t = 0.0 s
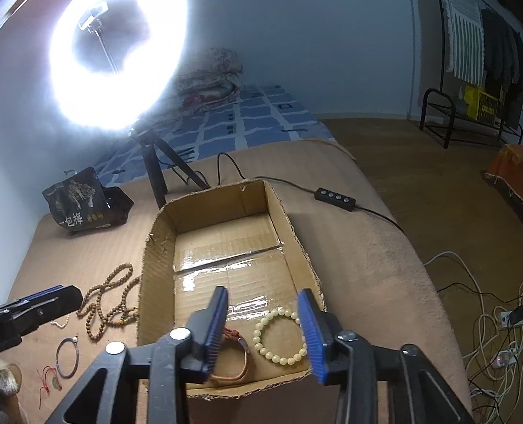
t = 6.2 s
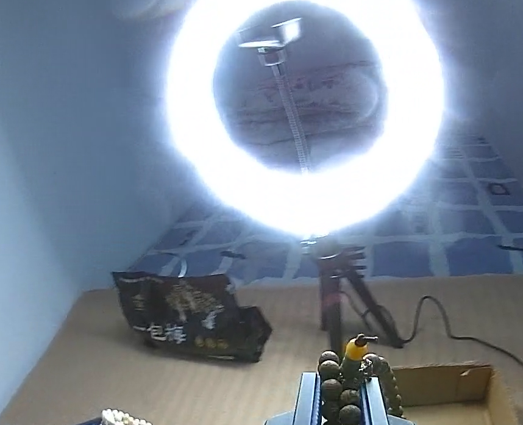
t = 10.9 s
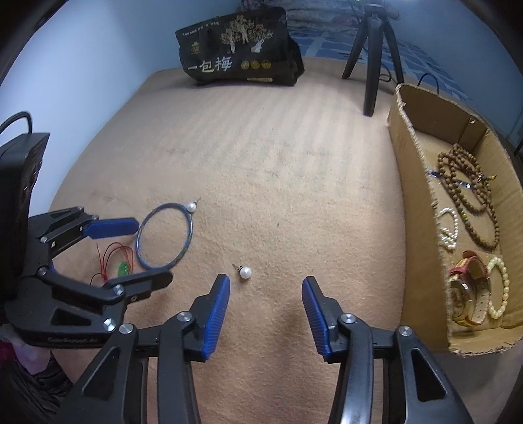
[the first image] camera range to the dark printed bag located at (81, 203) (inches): 14.8
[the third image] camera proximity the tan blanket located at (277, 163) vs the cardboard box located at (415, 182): cardboard box
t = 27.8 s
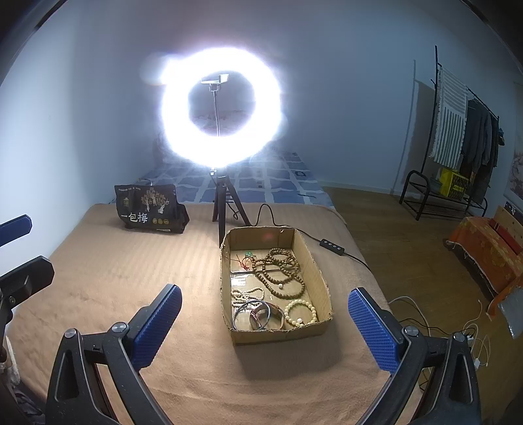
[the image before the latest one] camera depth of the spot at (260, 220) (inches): 6.7
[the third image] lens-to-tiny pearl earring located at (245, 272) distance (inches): 5.7
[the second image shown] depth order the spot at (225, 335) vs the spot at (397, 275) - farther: spot at (397, 275)
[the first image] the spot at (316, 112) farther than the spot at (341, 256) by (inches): 51.1
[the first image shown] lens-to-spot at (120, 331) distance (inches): 9.1
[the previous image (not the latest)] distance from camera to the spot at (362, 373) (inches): 1.8
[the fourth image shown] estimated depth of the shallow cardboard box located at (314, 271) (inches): 14.9
